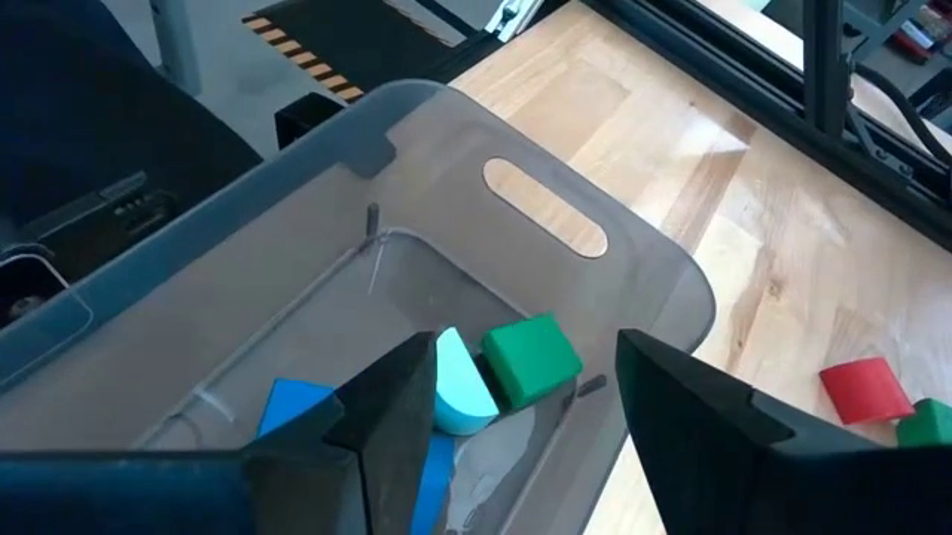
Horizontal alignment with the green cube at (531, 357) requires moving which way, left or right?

right

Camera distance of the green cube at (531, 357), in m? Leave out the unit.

0.19

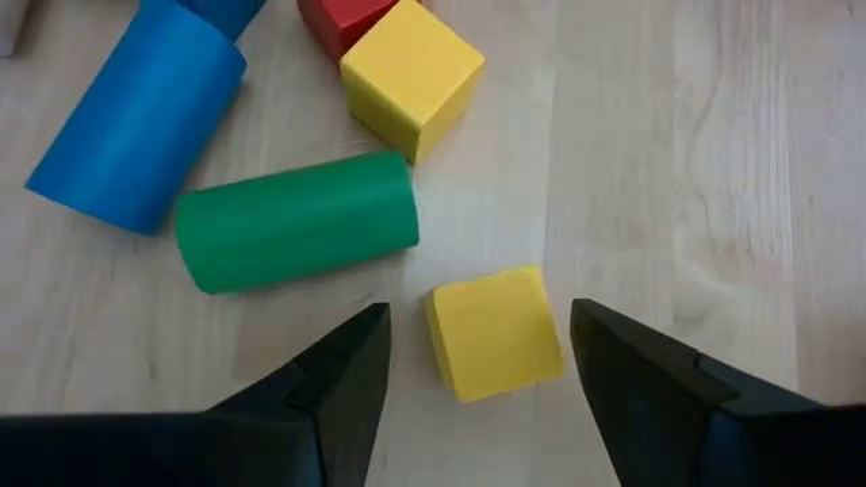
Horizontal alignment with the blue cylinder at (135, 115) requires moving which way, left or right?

left

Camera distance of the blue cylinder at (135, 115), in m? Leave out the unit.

0.11

